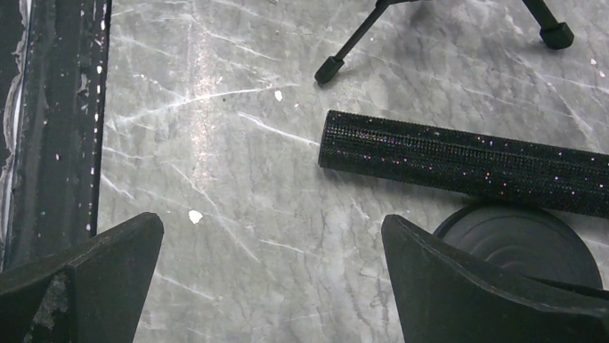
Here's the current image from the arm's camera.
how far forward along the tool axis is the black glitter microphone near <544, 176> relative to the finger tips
roughly 6.5 centimetres

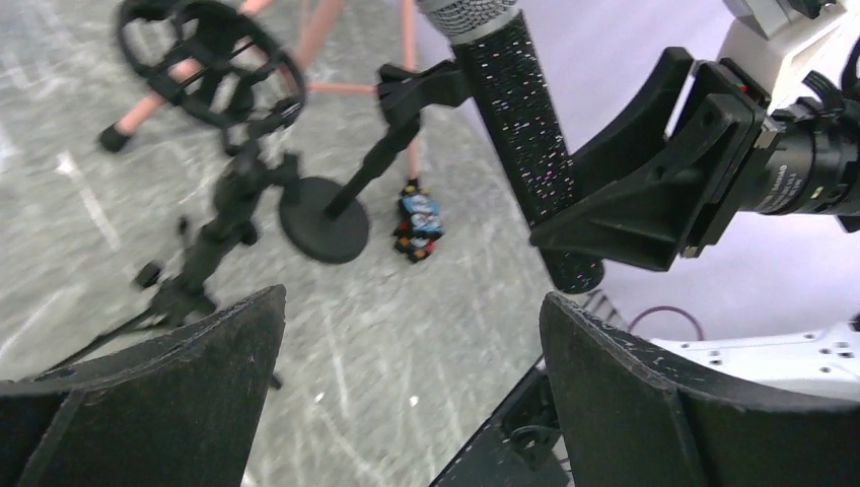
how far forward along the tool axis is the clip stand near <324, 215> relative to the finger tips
roughly 25.3 centimetres

